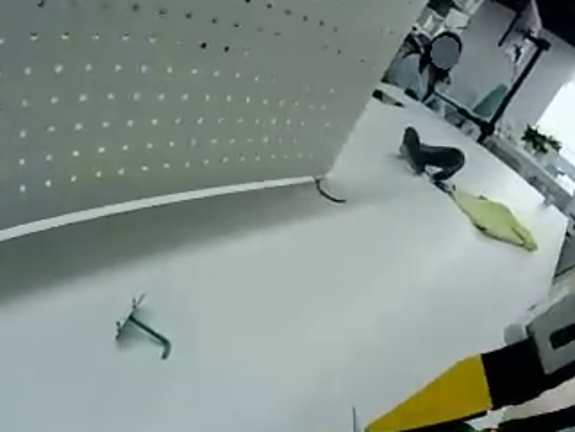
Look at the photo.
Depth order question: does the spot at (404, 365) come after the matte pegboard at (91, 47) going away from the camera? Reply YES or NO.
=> YES
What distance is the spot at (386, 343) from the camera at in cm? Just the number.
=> 36.3
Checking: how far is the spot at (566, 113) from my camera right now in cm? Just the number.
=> 423.6
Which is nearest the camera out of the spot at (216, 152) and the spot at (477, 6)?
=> spot at (216, 152)
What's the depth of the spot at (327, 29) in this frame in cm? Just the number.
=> 39.2
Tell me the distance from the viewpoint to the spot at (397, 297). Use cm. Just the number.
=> 43.5
